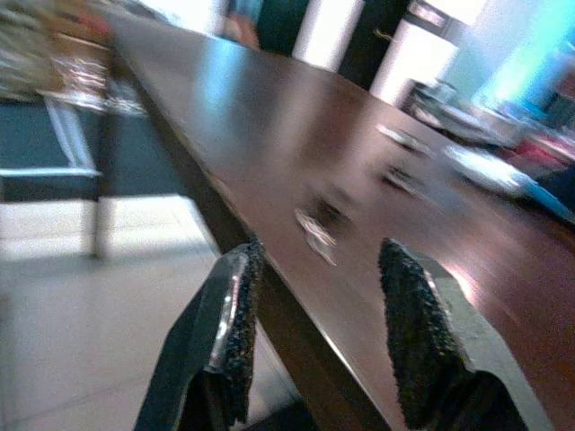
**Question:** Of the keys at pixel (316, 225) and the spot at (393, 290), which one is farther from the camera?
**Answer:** Probably the keys at pixel (316, 225).

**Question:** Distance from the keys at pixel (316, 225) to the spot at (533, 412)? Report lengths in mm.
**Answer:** Looks like 234 mm.

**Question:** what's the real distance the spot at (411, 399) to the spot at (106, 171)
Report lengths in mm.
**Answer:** It comes to 983 mm.

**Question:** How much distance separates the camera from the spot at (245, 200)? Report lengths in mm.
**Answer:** 294 mm, roughly.

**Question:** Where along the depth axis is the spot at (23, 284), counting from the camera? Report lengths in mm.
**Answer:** That's 909 mm.

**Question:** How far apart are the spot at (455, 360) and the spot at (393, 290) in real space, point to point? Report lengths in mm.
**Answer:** roughly 31 mm

